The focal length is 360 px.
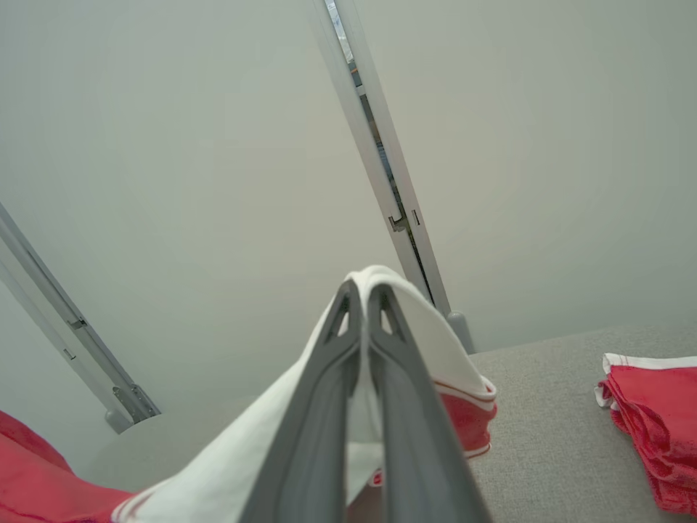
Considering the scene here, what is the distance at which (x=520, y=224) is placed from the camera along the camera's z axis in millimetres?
702

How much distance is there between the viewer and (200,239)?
0.873m

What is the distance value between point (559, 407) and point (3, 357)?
114.8 cm

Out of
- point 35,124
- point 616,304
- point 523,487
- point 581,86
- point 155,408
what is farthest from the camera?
point 155,408

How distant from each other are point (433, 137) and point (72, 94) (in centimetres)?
79.6

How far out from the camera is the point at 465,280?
0.779 m

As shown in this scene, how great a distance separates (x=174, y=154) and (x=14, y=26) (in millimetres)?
445

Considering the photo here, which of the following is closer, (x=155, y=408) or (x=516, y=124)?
(x=516, y=124)

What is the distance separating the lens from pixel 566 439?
1.097 ft

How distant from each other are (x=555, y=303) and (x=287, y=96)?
0.701 meters

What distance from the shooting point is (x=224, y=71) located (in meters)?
0.701

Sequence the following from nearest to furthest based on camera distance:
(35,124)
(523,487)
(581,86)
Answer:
(523,487) < (581,86) < (35,124)

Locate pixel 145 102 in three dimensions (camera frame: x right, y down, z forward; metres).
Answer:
(-0.435, -0.340, 0.758)

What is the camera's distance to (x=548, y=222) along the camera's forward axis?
2.264 feet

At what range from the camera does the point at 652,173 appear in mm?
614

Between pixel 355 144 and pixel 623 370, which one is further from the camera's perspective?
pixel 355 144

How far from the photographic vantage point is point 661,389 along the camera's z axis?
11.53 inches

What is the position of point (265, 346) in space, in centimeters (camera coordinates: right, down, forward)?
(-22.5, 23.0, 97.4)

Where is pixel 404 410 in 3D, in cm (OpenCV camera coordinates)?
(1.0, 2.7, 6.5)

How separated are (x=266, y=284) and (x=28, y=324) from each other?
0.630 m

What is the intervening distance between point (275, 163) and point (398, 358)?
2.424 feet

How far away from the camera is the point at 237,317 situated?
953mm
